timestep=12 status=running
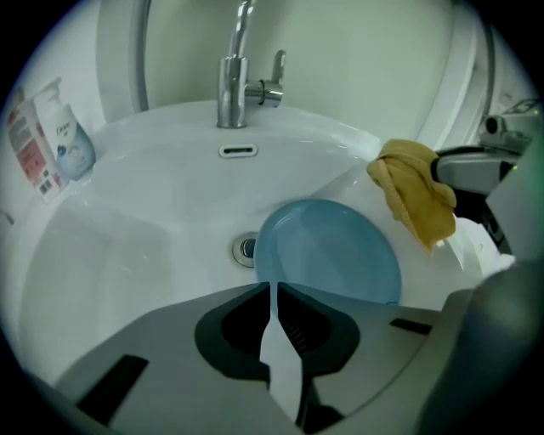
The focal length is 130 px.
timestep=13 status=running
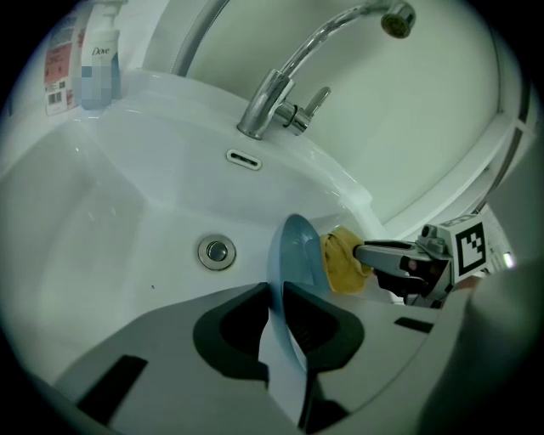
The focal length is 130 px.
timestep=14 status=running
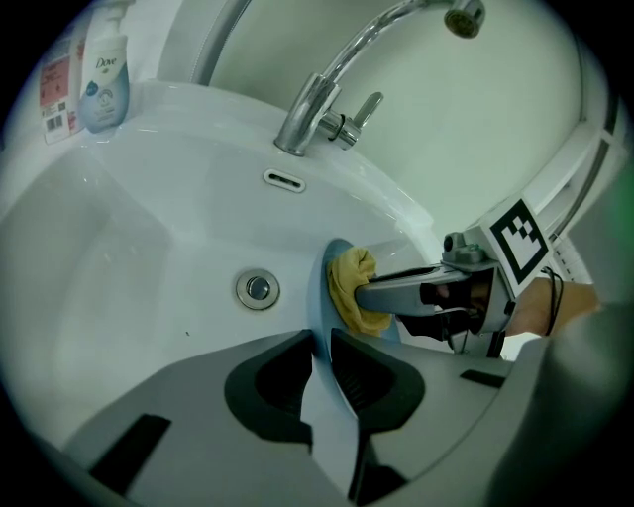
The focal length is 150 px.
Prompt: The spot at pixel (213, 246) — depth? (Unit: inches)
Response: 7.6 inches

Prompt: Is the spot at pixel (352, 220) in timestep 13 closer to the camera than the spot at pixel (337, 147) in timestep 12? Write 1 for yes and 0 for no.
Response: 0

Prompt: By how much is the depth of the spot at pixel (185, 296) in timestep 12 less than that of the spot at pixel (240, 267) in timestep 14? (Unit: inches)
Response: 2.6 inches

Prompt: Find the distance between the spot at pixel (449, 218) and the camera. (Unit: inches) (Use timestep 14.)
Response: 25.8 inches

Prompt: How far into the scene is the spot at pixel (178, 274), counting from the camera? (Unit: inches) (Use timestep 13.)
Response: 5.9 inches

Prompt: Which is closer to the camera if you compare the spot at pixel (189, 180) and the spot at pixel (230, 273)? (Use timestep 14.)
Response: the spot at pixel (189, 180)

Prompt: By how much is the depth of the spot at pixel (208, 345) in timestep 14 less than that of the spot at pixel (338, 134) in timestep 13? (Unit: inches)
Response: 9.2 inches

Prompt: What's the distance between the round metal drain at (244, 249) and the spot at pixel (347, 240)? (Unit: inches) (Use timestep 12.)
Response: 7.7 inches

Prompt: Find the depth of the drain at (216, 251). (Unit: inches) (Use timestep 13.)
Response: 7.8 inches

